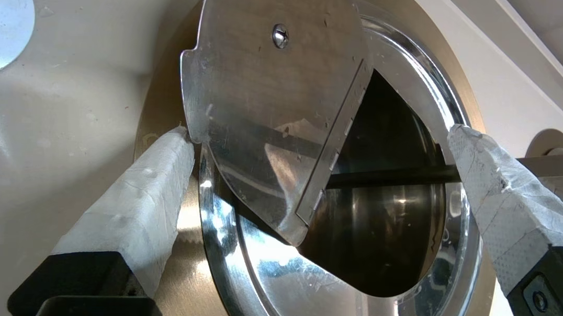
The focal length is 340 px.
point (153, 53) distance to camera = 0.155 m
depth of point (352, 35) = 0.188 m
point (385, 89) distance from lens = 0.230 m
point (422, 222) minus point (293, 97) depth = 0.084 m
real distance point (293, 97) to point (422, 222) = 0.149 m
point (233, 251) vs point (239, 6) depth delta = 0.030 m
